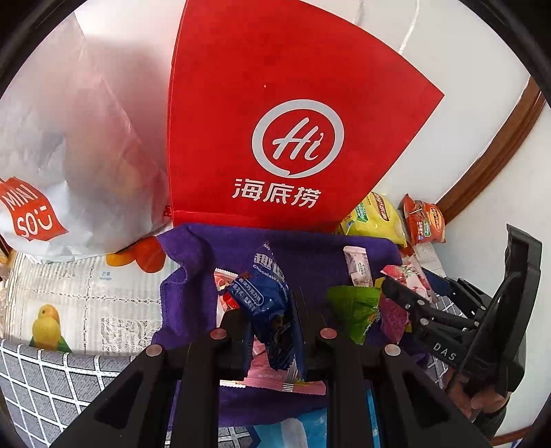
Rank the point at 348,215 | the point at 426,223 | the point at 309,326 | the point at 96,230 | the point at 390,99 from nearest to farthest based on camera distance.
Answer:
the point at 309,326 → the point at 390,99 → the point at 96,230 → the point at 348,215 → the point at 426,223

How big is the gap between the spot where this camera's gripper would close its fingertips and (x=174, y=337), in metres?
0.10

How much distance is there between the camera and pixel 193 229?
22.6cm

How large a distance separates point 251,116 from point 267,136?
0.02 m

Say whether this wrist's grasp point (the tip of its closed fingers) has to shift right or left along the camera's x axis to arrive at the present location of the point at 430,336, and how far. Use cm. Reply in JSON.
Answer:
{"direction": "right", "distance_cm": 11.5}

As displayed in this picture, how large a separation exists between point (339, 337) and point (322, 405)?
0.484ft

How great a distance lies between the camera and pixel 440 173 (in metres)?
0.39

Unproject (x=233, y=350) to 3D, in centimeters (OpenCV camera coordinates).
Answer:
(-1.4, 4.1, 6.9)

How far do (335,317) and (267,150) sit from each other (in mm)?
210

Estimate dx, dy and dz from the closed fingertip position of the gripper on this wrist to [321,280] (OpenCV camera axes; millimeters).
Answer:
(68, 21, 145)

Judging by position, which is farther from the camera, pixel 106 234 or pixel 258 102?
pixel 106 234

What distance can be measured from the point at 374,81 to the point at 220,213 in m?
0.20

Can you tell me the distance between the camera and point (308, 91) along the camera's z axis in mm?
129

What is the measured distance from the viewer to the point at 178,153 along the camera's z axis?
15.8cm

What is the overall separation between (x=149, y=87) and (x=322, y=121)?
19.6cm

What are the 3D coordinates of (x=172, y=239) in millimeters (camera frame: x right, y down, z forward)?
(-104, 0, 205)

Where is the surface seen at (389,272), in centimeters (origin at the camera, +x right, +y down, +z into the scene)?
(11.9, 3.3, 18.9)

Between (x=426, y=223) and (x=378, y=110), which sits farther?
(x=426, y=223)

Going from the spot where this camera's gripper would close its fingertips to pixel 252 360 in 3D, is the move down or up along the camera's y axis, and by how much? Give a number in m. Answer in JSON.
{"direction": "down", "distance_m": 0.070}

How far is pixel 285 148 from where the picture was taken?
17.6 centimetres

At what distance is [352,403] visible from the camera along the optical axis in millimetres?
40

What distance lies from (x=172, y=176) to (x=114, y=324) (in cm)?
16.7

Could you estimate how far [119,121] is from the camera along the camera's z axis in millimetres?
138

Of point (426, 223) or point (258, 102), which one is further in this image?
point (426, 223)

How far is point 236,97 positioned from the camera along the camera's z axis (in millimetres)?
127

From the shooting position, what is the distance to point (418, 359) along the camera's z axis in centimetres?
21.2

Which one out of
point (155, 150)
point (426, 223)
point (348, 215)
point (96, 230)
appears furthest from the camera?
point (426, 223)
